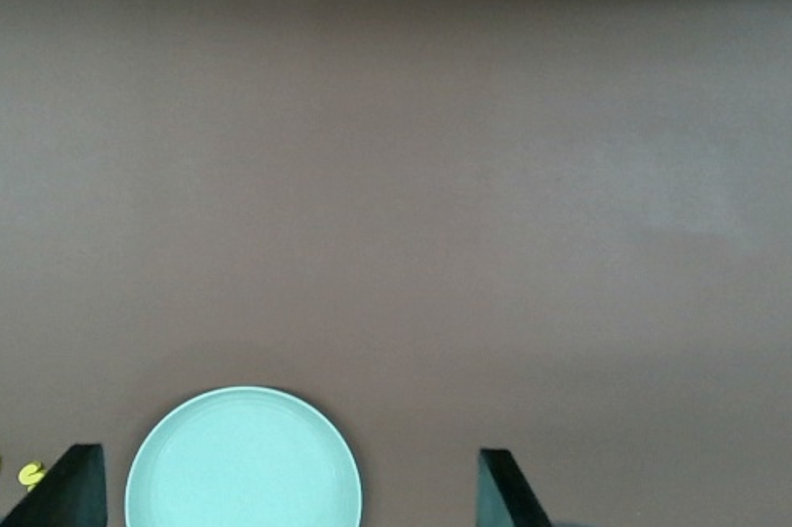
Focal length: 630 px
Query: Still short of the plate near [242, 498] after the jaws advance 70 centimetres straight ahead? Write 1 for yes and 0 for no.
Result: 0
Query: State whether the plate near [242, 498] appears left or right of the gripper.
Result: Left.
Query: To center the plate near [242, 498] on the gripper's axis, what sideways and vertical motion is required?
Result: Left by 7.0 centimetres, down by 21.5 centimetres.
